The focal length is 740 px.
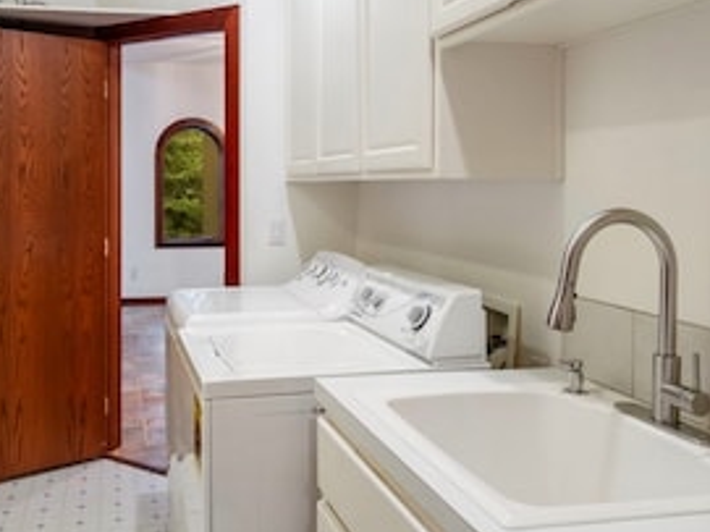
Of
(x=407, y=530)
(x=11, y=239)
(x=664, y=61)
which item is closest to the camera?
(x=407, y=530)

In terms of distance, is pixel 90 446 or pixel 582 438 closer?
pixel 582 438

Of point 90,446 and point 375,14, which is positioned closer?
point 375,14

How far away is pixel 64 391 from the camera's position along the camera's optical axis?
3253 millimetres

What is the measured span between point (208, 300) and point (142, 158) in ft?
14.7

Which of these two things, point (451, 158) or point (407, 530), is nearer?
point (407, 530)

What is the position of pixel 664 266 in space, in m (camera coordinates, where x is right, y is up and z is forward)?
(0.47, 0.01, 1.23)

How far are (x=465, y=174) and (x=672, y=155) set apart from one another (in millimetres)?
422

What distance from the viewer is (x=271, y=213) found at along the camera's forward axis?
2.94 metres

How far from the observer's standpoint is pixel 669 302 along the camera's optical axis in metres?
1.25

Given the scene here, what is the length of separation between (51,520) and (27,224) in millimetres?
1186

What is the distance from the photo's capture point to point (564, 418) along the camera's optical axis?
4.66 ft

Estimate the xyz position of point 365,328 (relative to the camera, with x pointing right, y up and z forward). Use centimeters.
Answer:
(2, -16, 205)

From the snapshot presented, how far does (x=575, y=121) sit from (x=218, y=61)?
5156 millimetres

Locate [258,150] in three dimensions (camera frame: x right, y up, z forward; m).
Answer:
(-0.39, 0.46, 2.89)

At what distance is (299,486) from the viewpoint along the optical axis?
63.3 inches

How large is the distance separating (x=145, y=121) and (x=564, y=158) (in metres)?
5.49

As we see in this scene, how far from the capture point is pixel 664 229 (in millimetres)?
1343

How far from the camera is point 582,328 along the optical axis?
5.27ft

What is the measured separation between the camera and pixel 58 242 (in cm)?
315

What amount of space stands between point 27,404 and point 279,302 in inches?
55.8

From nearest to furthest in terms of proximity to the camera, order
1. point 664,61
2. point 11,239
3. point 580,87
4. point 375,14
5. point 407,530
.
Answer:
point 407,530 → point 664,61 → point 580,87 → point 375,14 → point 11,239

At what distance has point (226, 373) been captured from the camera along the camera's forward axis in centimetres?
160
